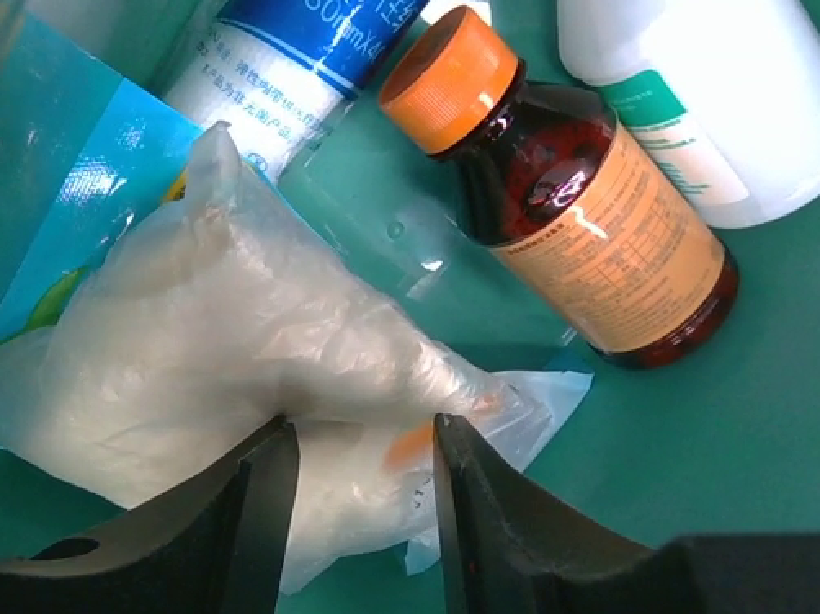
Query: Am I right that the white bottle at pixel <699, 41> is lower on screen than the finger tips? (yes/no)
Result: no
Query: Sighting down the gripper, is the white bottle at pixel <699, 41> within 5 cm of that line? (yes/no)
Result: no
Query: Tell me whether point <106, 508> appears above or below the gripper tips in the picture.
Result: below
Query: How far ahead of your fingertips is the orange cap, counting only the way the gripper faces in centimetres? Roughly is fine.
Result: approx. 4 cm
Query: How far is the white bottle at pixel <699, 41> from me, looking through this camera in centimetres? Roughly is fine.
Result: approx. 13 cm
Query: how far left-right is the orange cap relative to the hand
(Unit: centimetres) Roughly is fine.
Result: right: 2 cm
